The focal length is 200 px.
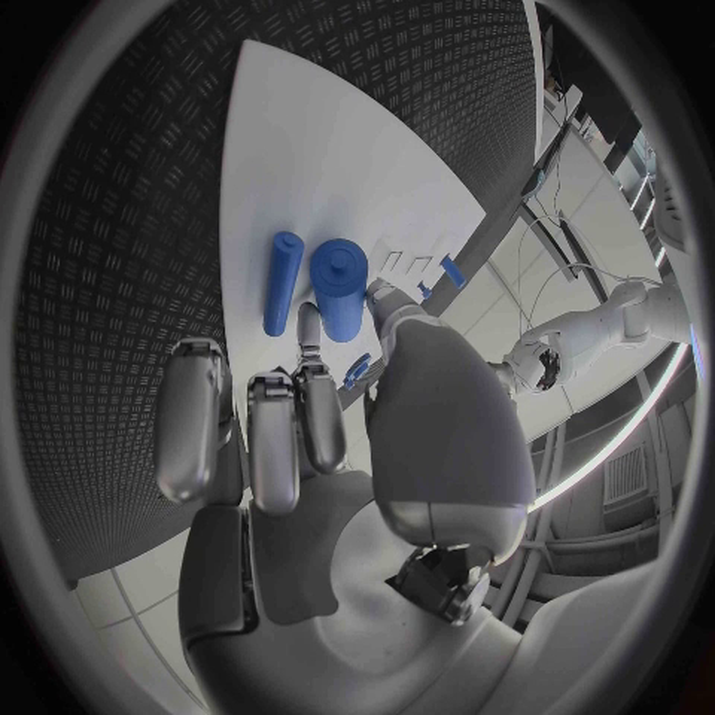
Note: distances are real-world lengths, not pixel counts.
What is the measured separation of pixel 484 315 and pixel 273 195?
1572mm

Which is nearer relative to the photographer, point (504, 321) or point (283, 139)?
point (283, 139)

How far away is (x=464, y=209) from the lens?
0.20 meters

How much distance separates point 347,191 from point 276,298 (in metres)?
0.06

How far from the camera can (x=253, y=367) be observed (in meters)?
0.15

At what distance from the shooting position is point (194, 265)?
6.7 cm

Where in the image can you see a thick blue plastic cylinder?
(338,288)

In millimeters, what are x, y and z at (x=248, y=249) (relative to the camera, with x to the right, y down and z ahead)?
(-47, -39, 78)

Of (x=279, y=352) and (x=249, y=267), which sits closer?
(x=249, y=267)

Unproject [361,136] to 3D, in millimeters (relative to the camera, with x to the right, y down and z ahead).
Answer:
(4, -82, 71)

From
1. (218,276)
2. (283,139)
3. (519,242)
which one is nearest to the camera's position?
(283,139)

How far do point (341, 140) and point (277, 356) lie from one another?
0.14 meters

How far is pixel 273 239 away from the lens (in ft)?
0.28

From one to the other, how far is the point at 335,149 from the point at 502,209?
0.54m

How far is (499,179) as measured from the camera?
210 mm

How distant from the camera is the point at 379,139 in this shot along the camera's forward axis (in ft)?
0.25

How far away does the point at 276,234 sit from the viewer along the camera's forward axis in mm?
80

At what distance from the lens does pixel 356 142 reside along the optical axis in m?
0.07
